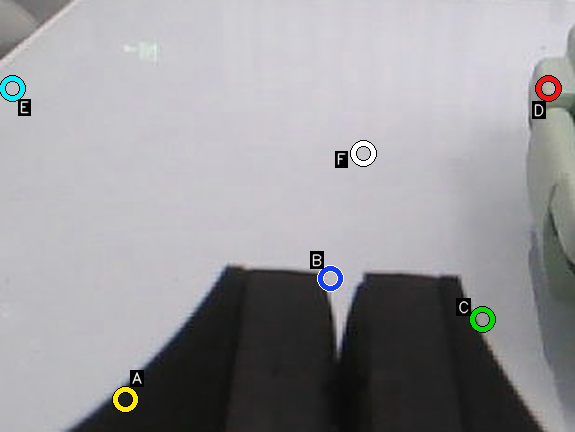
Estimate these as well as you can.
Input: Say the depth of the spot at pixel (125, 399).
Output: Roughly 0.088 metres from the viewpoint.
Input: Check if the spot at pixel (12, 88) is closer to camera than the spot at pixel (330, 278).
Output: No.
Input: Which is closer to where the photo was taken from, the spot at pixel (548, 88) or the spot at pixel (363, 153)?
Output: The spot at pixel (548, 88), it seems.
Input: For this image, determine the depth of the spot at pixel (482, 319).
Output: The camera is 0.445 metres from the spot at pixel (482, 319).
